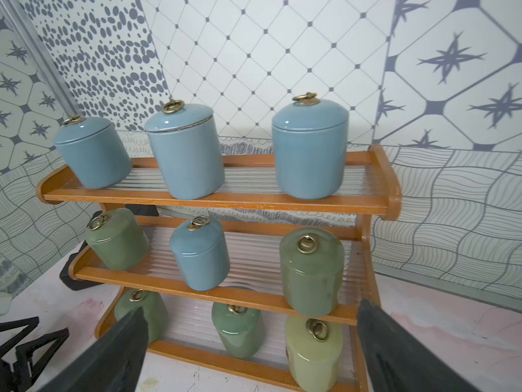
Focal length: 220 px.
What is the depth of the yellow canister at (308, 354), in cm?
27.7
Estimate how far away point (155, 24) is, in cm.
41.1
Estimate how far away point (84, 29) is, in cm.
48.9
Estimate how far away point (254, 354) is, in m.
0.382
